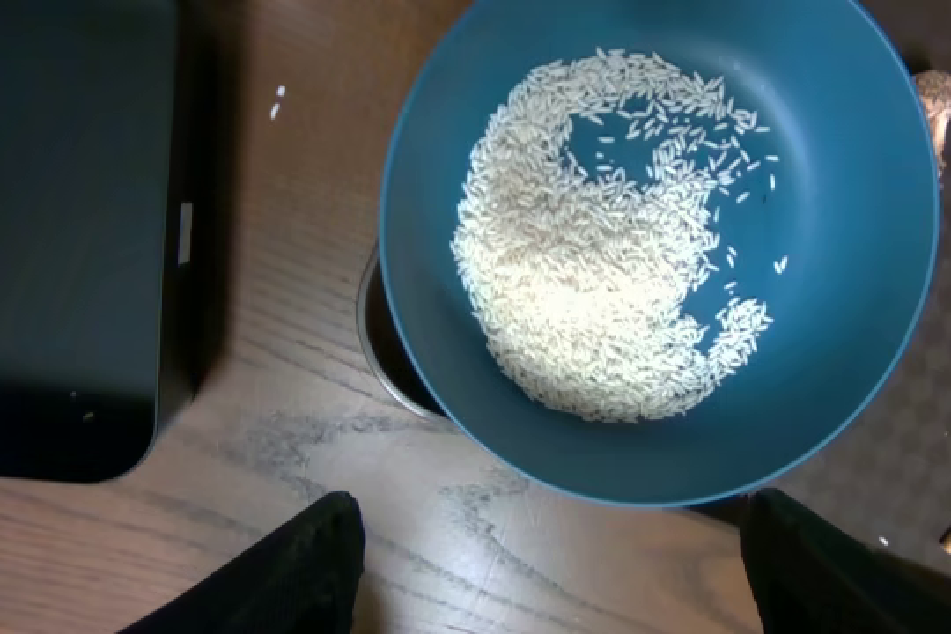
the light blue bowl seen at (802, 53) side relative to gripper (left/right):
right
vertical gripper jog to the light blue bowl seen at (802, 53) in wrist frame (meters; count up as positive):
0.067
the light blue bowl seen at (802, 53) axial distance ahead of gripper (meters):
0.168
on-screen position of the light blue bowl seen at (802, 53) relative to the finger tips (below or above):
above
